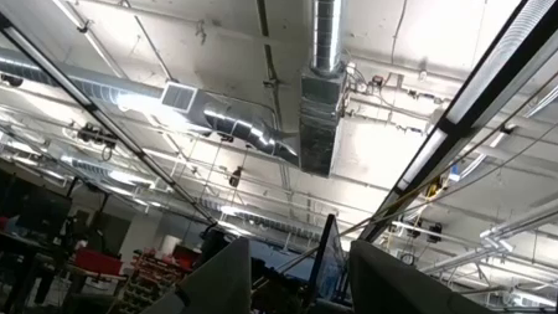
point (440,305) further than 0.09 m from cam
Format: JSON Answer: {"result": false}
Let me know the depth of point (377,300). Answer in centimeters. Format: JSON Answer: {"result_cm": 8.2}
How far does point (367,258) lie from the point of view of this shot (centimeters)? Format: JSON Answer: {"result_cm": 9.0}
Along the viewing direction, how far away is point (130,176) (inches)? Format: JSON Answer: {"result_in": 184.2}
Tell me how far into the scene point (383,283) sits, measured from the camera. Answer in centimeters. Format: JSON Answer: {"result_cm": 8.0}
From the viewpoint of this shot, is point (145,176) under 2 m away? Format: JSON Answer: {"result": false}
